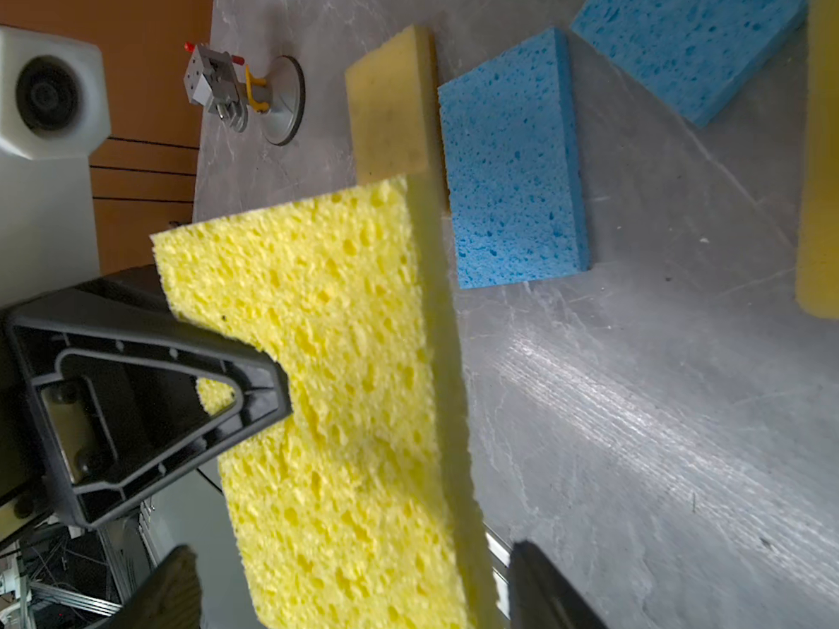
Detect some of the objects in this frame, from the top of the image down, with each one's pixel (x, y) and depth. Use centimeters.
- small metal suction mount: [222, 83]; 40.2 cm
- blue sponge: [508, 127]; 26.4 cm

